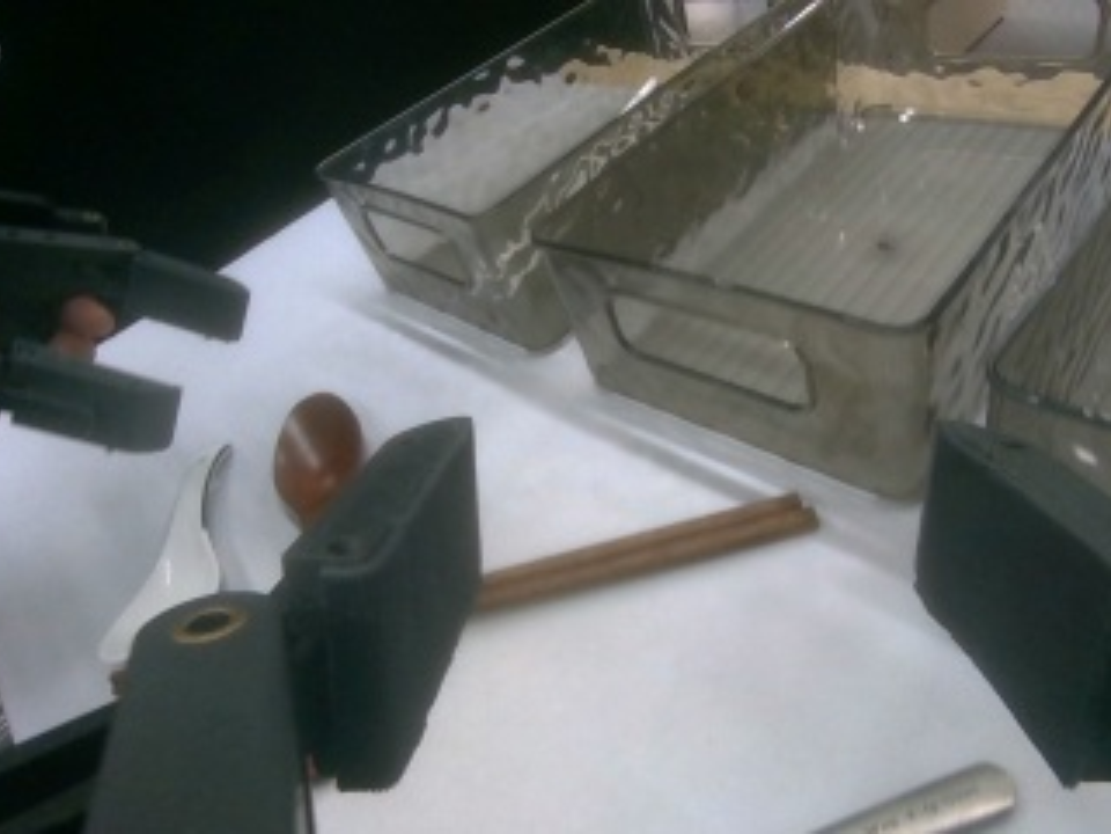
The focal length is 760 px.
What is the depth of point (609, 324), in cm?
28.6
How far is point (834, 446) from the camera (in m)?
0.246
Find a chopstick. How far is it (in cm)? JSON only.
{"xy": [706, 536], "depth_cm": 25.1}
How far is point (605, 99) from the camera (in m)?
0.521
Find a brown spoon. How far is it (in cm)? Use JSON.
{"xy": [321, 446], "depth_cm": 32.2}
